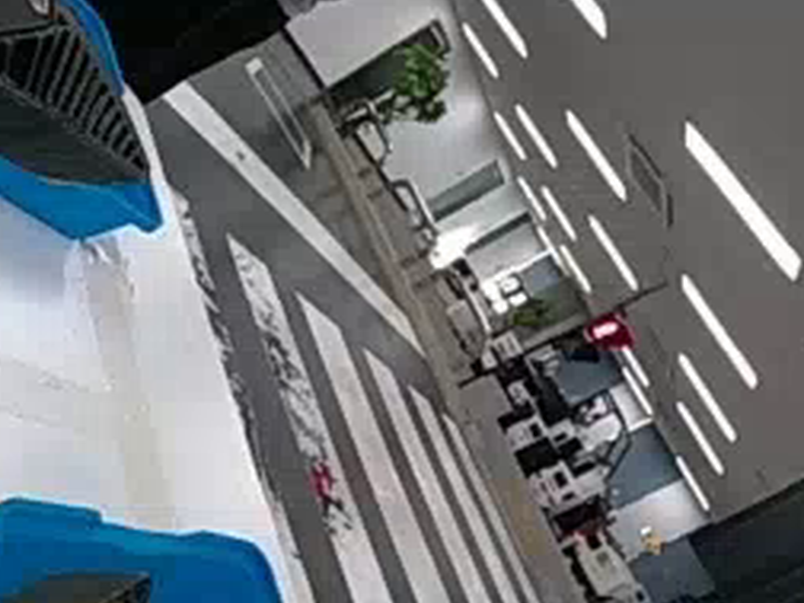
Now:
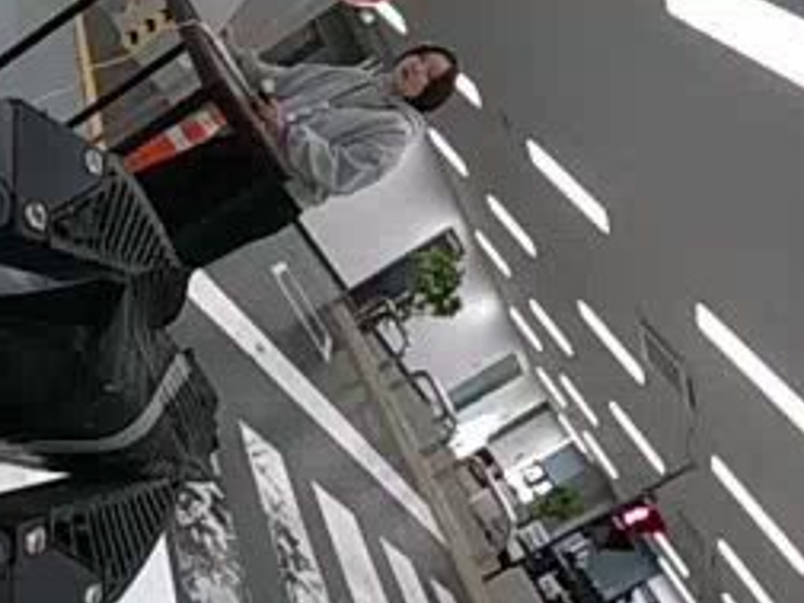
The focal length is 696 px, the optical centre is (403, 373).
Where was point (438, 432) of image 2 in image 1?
[417, 242]
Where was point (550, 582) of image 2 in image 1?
[519, 389]
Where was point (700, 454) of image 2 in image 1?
[672, 274]
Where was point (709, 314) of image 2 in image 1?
[697, 134]
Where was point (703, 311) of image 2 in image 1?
[691, 130]
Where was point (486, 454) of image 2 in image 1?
[463, 266]
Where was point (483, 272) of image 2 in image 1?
[469, 72]
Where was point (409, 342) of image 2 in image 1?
[390, 149]
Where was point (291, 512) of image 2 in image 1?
[281, 324]
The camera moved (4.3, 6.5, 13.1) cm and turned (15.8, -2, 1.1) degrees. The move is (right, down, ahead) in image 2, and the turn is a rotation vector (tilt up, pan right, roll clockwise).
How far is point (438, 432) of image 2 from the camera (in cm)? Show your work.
Same point in image 1: (417, 242)
Lens distortion: small
Corrected for the turn = (417, 242) rotated by (-15.8, 2, -1.1) degrees = (440, 435)
Disparity in y = 435 - 432 = 3 px, too small to triangulate
Depth: about 834.7 cm
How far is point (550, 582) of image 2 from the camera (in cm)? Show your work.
Same point in image 1: (519, 389)
Lens distortion: small
Corrected for the turn = (519, 389) rotated by (-15.8, 2, -1.1) degrees = (552, 585)
Disparity in y = 585 - 582 = 3 px, too small to triangulate
Depth: about 903.3 cm
